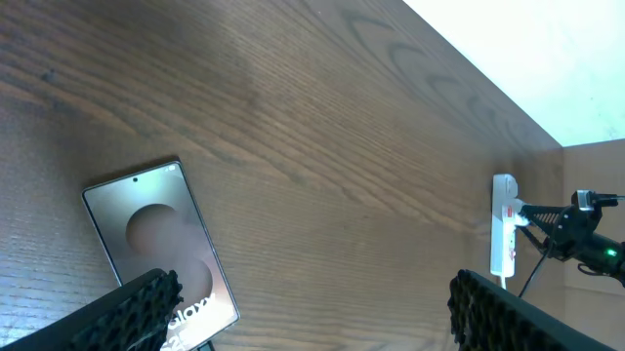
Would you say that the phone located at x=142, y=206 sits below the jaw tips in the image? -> No
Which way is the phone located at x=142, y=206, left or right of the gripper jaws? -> Left
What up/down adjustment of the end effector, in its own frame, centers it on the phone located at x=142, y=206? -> 7 cm down
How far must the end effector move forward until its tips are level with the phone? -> 16 cm
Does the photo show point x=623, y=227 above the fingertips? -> Yes
